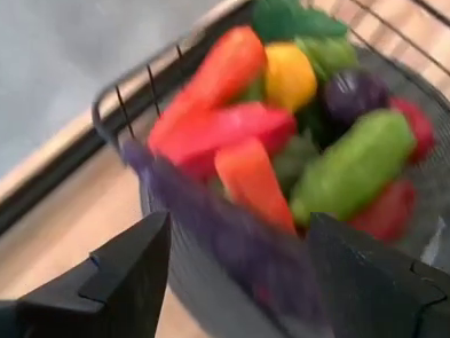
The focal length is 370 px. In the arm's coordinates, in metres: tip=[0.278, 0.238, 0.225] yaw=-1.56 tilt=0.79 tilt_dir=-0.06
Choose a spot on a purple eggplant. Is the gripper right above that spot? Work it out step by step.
Purple eggplant: at (355, 94)
Going straight down, the gripper lands at: (206, 302)
Offset right in the picture ≈ 0.120 m
Offset up in the picture ≈ 0.155 m
Picture right, in the arm's axes = (cos(yaw), sin(yaw)) = (cos(-1.56), sin(-1.56)) = (0.011, -1.000)
Picture up, in the arm's axes = (-sin(yaw), cos(yaw)) = (1.000, 0.011)
Move = offset right * picture right + offset up * picture up = 0.120 * (0.011, -1.000) + 0.155 * (1.000, 0.011) = (0.156, -0.118) m
New position = tip + move = (0.278, 0.238) + (0.156, -0.118) = (0.434, 0.120) m
Distance to move = sqrt(0.156^2 + (-0.118)^2) = 0.196 m
Lined up (within 0.02 m)? 0.196 >= 0.02, so no
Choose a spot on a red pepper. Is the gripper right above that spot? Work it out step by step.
Red pepper: at (234, 64)
Going straight down, the gripper lands at: (206, 302)
Offset right in the picture ≈ 0.015 m
Offset up in the picture ≈ 0.159 m
Picture right, in the arm's axes = (cos(yaw), sin(yaw)) = (cos(-1.56), sin(-1.56)) = (0.011, -1.000)
Picture up, in the arm's axes = (-sin(yaw), cos(yaw)) = (1.000, 0.011)
Move = offset right * picture right + offset up * picture up = 0.015 * (0.011, -1.000) + 0.159 * (1.000, 0.011) = (0.159, -0.013) m
New position = tip + move = (0.278, 0.238) + (0.159, -0.013) = (0.437, 0.225) m
Distance to move = sqrt(0.159^2 + (-0.013)^2) = 0.160 m
Lined up (within 0.02 m)? 0.160 >= 0.02, so no
